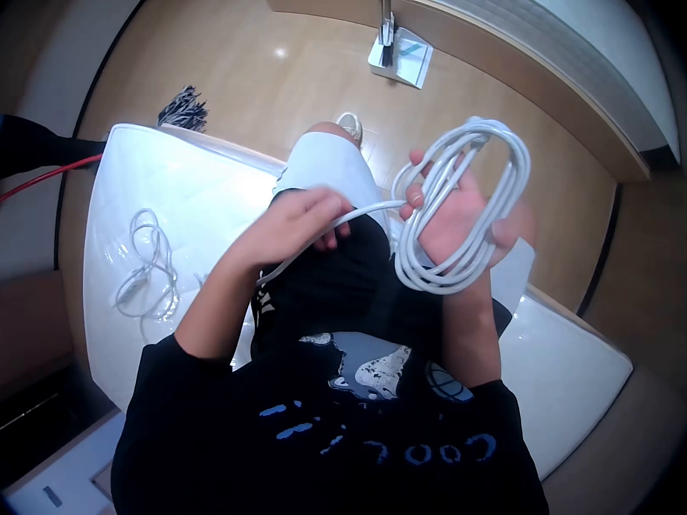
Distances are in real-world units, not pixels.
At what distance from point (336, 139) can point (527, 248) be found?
14.92 inches

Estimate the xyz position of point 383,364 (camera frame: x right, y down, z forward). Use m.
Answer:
(0.052, 0.135, 0.314)

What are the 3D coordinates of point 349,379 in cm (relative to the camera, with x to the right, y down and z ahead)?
(0.9, 14.4, 29.1)

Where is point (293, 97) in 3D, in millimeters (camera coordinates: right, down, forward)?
(-194, -653, 919)

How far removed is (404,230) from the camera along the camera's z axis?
9.97 inches

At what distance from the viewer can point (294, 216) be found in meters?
0.27

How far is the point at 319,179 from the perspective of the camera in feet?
1.27

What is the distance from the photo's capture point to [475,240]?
0.827 feet

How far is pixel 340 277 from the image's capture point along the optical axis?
0.39m

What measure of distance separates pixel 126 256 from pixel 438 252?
76.0 centimetres

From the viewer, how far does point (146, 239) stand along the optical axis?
536mm

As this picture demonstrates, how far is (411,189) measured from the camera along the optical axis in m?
0.24

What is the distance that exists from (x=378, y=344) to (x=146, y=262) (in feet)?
1.95

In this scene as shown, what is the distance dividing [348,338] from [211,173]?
17.75 inches

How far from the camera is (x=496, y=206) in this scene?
9.10 inches

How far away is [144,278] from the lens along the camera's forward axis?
1.838 ft
